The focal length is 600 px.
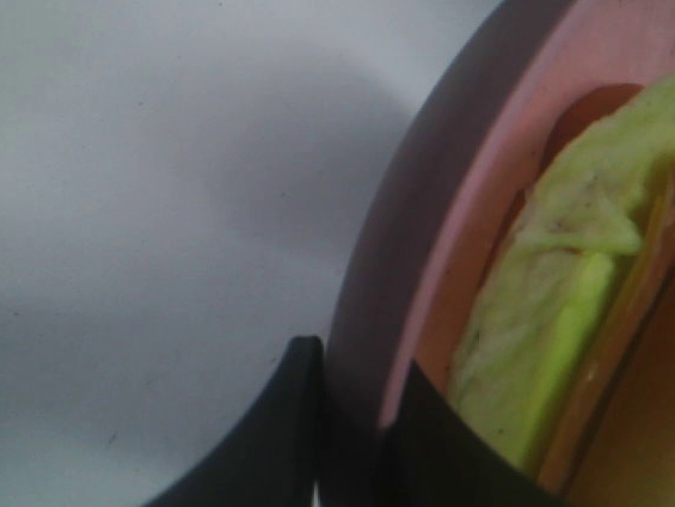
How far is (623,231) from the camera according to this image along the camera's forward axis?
12.0 cm

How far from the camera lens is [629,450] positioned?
4.55 inches

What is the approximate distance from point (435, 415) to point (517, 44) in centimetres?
5.5

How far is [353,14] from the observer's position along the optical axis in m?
0.275

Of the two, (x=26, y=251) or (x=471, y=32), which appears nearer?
(x=26, y=251)

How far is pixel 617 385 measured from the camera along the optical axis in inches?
4.74

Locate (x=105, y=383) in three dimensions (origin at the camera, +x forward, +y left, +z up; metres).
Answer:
(0.261, 0.099, -0.055)

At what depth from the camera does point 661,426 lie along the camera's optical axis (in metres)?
0.114

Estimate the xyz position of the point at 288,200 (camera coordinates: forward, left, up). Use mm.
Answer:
(287, 24, 26)

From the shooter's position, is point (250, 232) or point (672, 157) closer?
point (672, 157)

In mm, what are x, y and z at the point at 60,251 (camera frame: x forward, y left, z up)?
(231, 106, 1)

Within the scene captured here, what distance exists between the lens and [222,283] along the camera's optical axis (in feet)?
0.918

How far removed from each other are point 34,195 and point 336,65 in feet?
0.467

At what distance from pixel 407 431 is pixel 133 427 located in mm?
225

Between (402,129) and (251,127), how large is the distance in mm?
92

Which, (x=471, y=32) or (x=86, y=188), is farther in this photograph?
(x=471, y=32)

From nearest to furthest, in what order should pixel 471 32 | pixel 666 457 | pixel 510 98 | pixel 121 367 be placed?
pixel 510 98, pixel 666 457, pixel 121 367, pixel 471 32

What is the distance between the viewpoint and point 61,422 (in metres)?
0.254

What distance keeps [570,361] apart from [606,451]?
0.059 feet

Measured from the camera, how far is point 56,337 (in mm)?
241

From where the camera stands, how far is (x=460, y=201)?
0.081 m

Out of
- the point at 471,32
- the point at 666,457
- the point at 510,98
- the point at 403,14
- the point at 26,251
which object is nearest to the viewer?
the point at 510,98

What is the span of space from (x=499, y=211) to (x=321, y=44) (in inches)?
6.78
